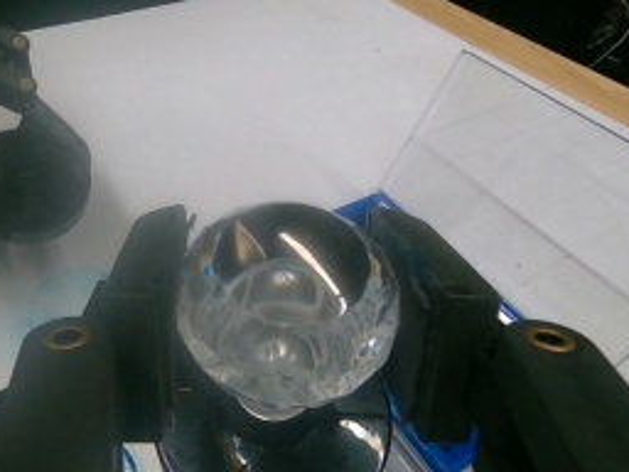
How far away from the viewer does the spot at (224,468) sit in centimeters?
Answer:
8.9
Tell me the depth offset from the stamp at pixel (283,293) to the spot at (485,180). In centimeters, please.
Answer:
19.1
Farther one, the spot at (374,163) or the spot at (94,340)?
Answer:
spot at (374,163)
Is the camera closer to the spot at (271,33) than to the spot at (497,13)? True or false?
Answer:
True.
How far is the spot at (396,202) from me, looking through this camera in centimeters?
Answer:
31.8
